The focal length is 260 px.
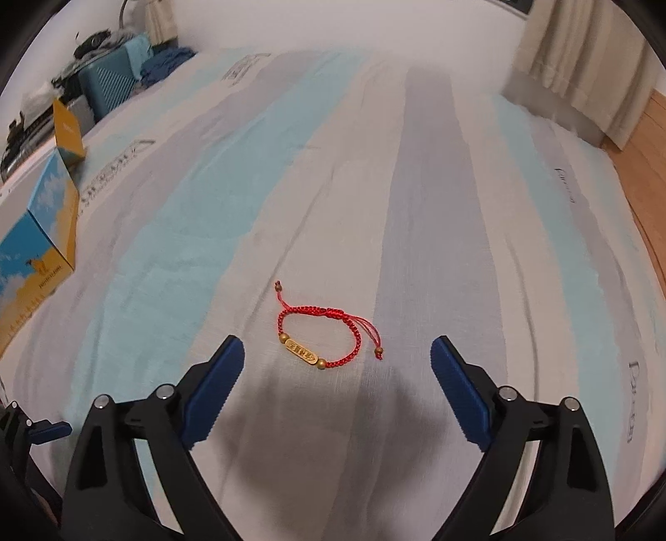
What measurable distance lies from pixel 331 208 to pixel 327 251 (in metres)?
0.067

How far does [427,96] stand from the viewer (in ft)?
1.831

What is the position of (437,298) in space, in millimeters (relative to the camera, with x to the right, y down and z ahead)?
(96, 27, 238)

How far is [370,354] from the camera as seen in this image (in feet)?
0.652

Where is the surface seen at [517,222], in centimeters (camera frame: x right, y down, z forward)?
(27.9, -7.5, 32.8)

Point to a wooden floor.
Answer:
[649,167]

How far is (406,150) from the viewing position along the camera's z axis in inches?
15.71

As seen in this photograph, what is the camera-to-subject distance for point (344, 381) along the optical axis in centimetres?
18.6

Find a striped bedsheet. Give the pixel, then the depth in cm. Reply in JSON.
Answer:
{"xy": [416, 208], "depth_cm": 31.3}

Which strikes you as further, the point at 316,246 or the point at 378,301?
the point at 316,246

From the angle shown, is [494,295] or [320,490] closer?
[320,490]

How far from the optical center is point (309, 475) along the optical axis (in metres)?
0.143

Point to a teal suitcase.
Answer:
(108,83)

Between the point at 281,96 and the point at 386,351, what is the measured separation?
0.583 metres

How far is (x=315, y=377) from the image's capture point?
0.185 metres

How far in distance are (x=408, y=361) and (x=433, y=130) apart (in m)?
0.478

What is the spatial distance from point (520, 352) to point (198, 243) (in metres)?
0.362

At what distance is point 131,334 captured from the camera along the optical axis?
180 mm

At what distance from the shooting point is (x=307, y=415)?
0.555 ft
